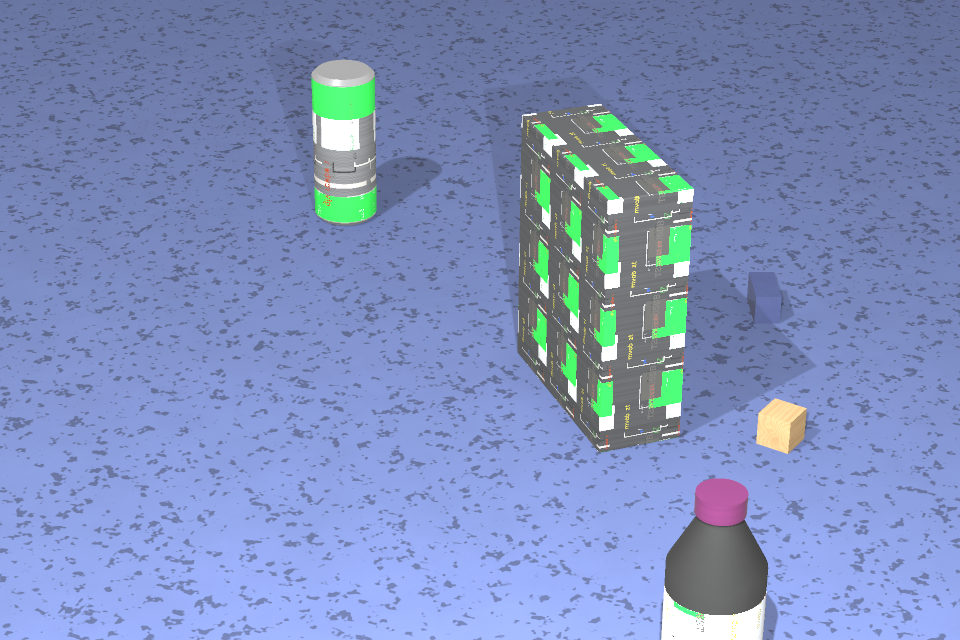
* **distance the block at pixel 764,297 to the bottle at pixel 716,571:** 2 ft.
* **the surface at 613,219 distance from viewpoint:** 5 ft.
* **farthest of the surface at 658,338 and the bottle at pixel 716,571:** The surface at 658,338.
* **the surface at 94,456 distance to camera:** 5 ft.
